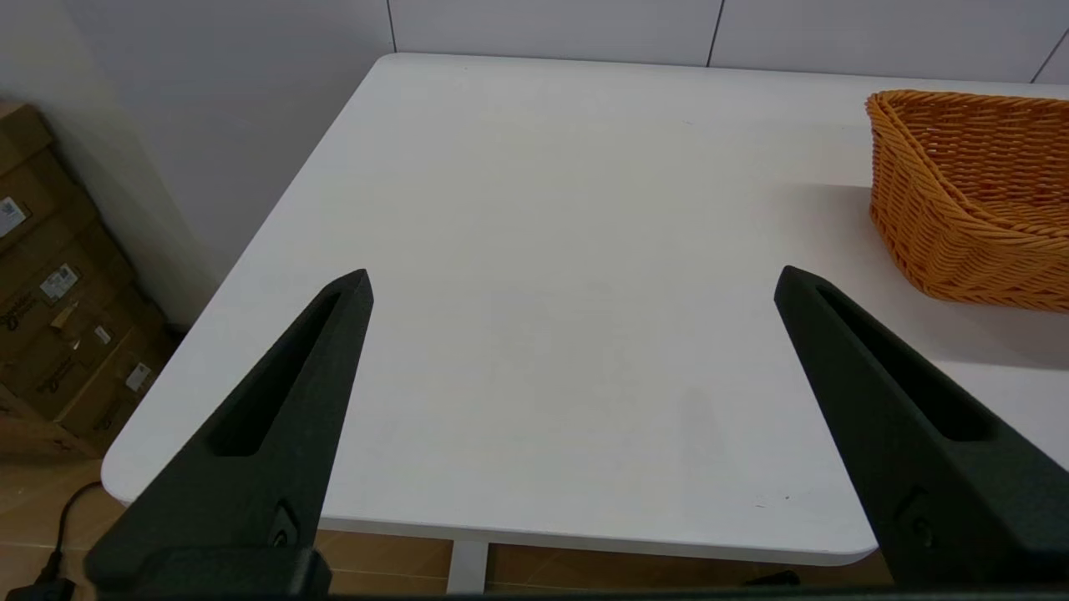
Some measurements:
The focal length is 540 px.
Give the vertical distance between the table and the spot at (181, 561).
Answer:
21.3 centimetres
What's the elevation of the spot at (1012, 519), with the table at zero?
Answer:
21.4 centimetres
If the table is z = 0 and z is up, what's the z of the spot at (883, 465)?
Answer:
19.8 centimetres
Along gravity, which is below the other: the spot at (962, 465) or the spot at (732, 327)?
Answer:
the spot at (732, 327)
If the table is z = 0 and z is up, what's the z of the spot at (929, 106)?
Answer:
8.2 centimetres
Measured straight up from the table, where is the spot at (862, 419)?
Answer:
19.9 centimetres
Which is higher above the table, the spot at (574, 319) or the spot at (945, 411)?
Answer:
the spot at (945, 411)
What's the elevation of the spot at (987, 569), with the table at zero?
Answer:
20.9 centimetres
